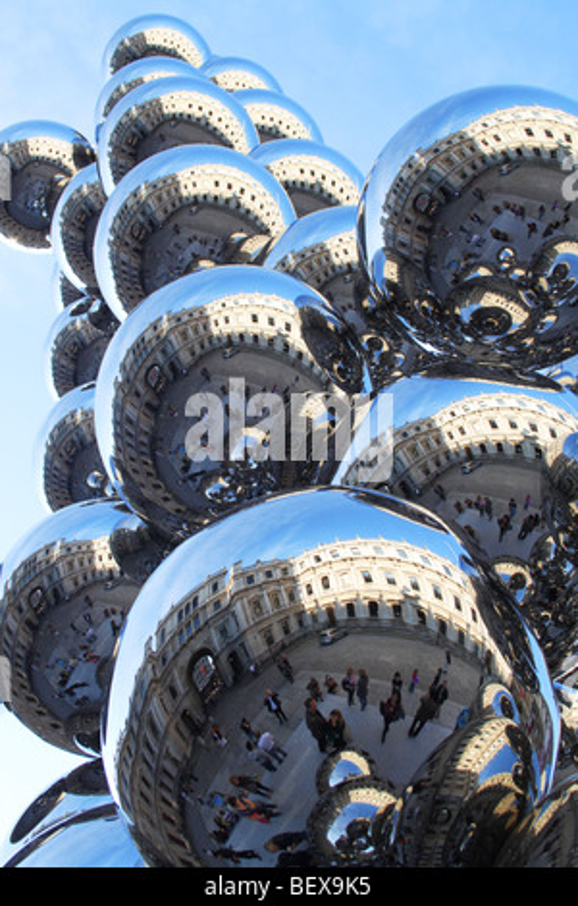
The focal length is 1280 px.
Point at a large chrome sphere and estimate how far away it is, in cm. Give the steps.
Pixel: (293, 650)
Edges: (112, 700), (548, 677)
Size in the image = sqrt((548 - 112)^2 + (700 - 677)^2) = 437 px
Real size: about 99.0 cm
Depth = focal length * real size / size in the image = 1280 * 99.0 / 437 = 290.0 cm
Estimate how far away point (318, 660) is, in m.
2.867
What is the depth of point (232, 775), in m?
2.816
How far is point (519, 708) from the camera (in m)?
2.947
